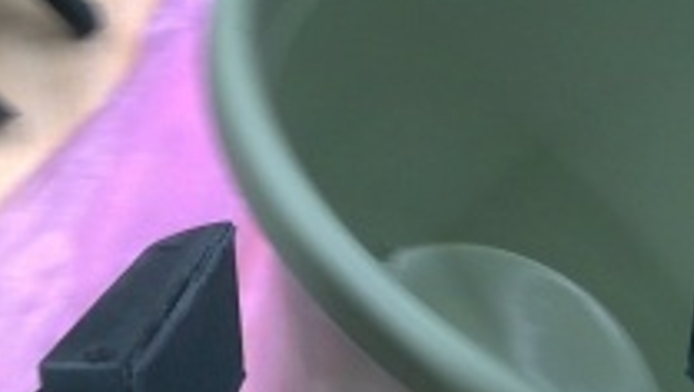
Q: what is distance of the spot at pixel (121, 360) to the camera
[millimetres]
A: roughly 66 mm
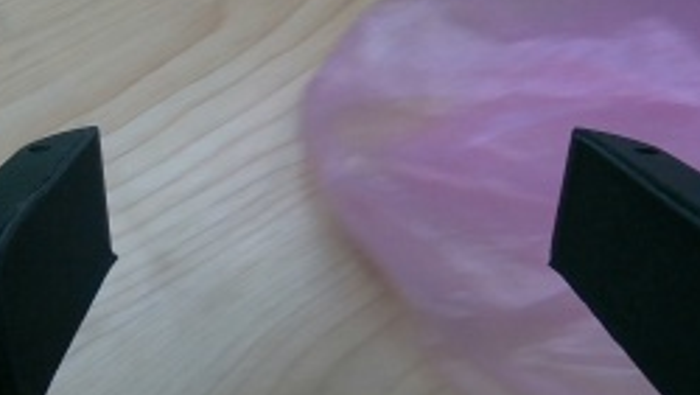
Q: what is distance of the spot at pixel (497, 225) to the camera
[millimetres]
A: roughly 165 mm
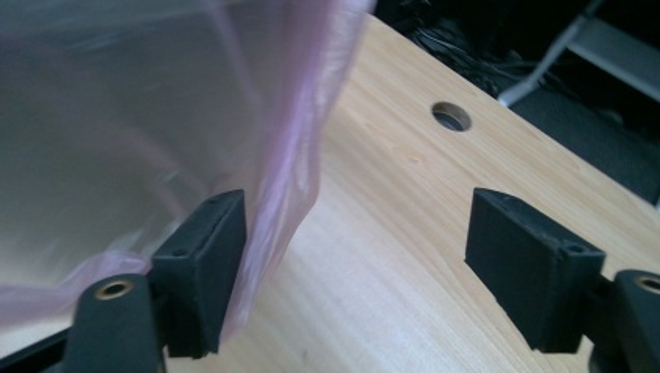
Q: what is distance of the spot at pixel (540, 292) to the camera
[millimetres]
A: roughly 70 mm
